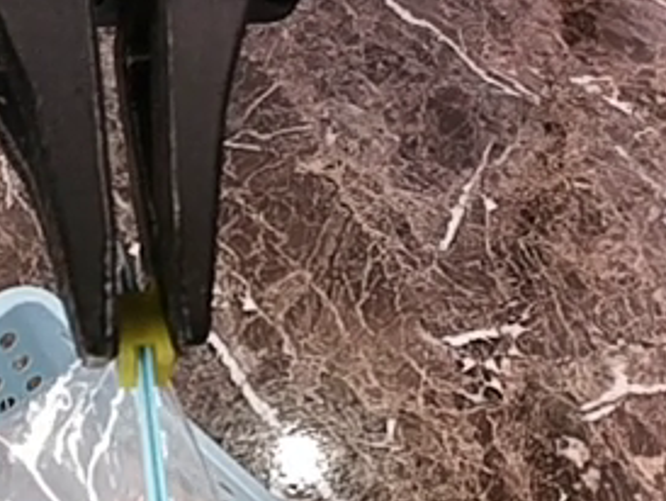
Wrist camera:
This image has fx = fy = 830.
**Which is the more faraway one, the point at [630, 407] or the point at [295, 246]?**
point at [295, 246]

**What's the z-distance of the point at [436, 164] from the camera? In centimeters, please.**
46.0

**How far off is the point at [285, 200] from whoever took this picture? In centimeters, please.**
44.4

**Distance of the point at [387, 327] from the lens? In centimeters, please.**
39.2

**What's the distance to the point at [470, 358] from the camera position? In centimeters, please.**
38.1

**depth from camera for the point at [385, 232]
In centimeters, please.**
42.9

